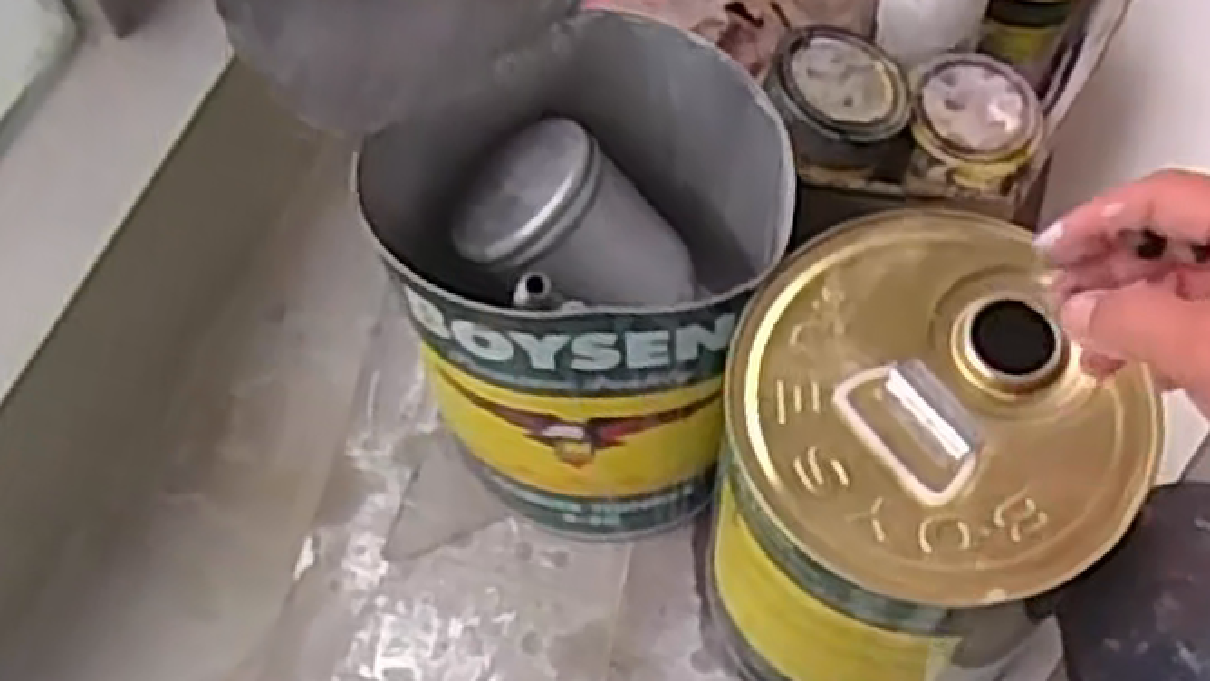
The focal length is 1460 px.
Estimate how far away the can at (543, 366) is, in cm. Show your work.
Endpoints: (582, 11), (579, 534)
True span ≈ 23.8 cm
Span in the image = √((582 - 579)² + (534 - 11)²) = 523 px
Distance from the camera = focal length × true span / span in the image = 1460 × 23.8 / 523 = 66.4 cm
